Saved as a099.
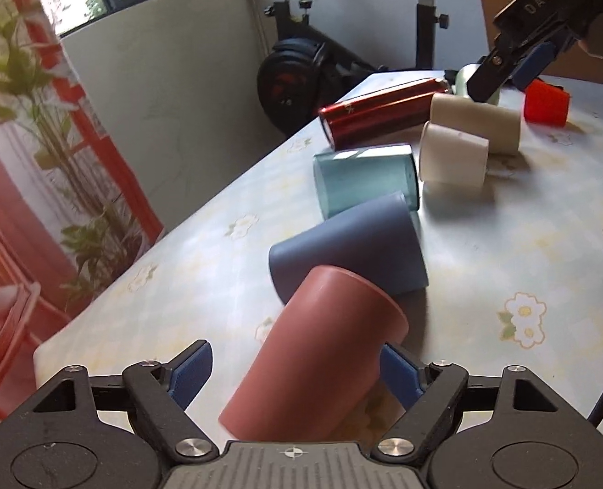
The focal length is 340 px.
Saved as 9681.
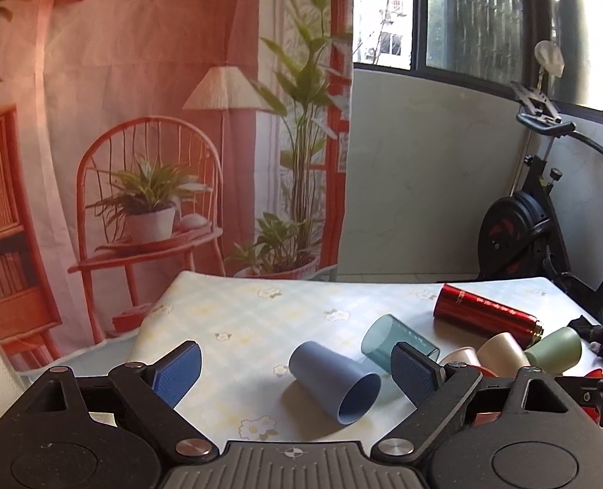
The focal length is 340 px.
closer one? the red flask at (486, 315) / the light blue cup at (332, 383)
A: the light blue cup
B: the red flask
A
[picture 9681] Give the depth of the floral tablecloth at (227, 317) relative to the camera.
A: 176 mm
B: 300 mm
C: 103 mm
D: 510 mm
D
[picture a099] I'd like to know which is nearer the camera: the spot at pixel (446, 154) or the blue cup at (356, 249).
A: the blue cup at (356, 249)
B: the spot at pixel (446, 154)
A
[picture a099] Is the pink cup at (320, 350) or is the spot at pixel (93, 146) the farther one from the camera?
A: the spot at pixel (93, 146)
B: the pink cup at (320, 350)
A
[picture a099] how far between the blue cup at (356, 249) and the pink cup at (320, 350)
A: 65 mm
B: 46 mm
A
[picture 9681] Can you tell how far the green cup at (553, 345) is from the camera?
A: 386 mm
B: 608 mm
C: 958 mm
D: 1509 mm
A
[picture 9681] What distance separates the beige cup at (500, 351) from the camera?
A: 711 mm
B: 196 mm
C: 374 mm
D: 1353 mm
C
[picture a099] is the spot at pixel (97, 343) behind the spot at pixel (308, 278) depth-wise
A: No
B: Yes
B
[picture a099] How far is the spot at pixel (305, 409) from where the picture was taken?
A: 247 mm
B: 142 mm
B
